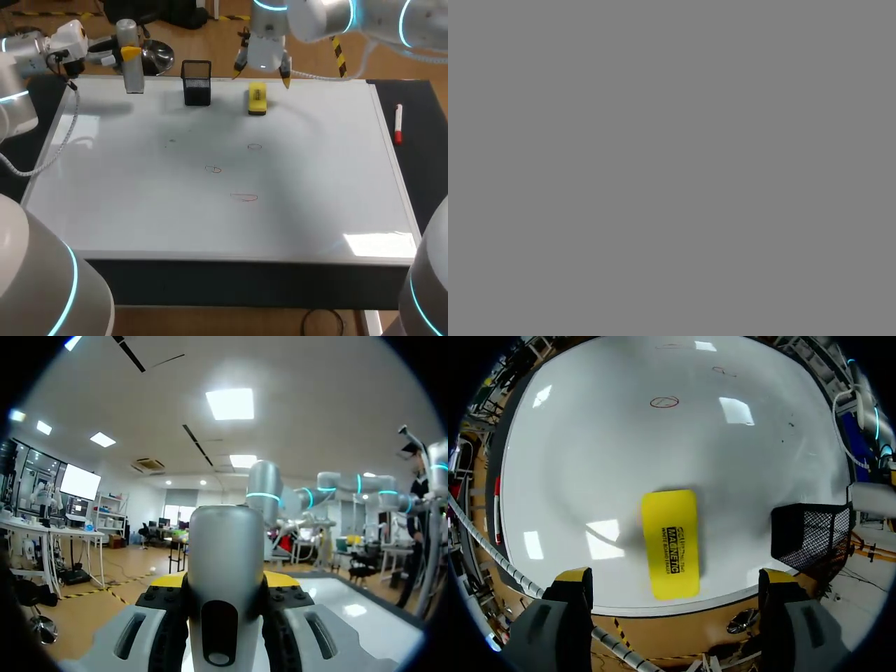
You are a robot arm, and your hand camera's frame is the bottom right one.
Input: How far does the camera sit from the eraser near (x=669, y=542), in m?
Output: About 0.130 m
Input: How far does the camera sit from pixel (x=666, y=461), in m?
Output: About 0.154 m
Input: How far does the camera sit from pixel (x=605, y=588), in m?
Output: About 0.152 m
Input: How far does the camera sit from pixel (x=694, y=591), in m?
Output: About 0.133 m
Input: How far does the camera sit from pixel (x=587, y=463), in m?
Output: About 0.146 m
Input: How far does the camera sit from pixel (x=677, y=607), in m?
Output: About 0.161 m
